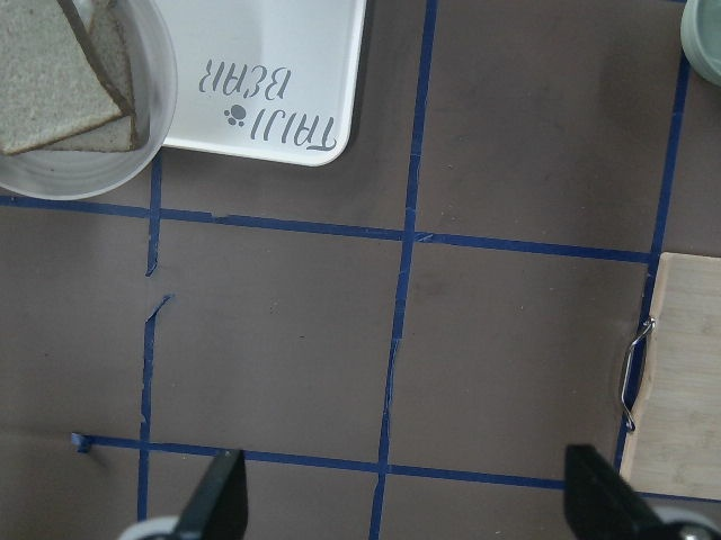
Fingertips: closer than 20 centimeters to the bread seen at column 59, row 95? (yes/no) no
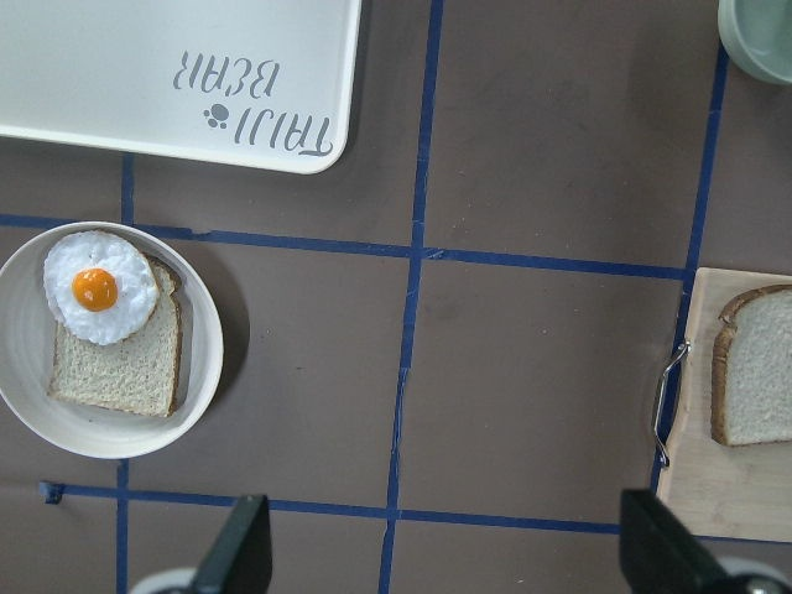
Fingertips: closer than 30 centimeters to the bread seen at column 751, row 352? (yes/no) no
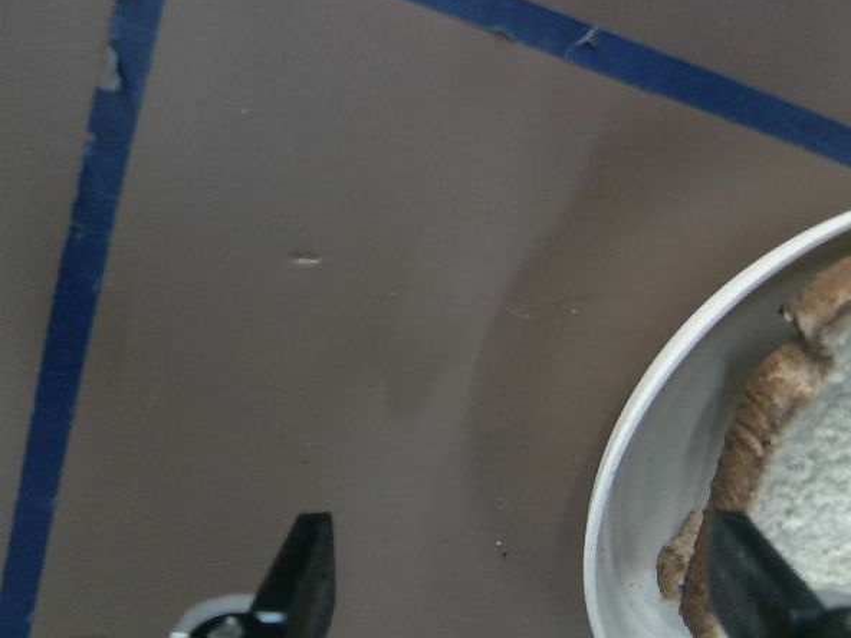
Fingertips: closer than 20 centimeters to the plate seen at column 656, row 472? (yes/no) yes
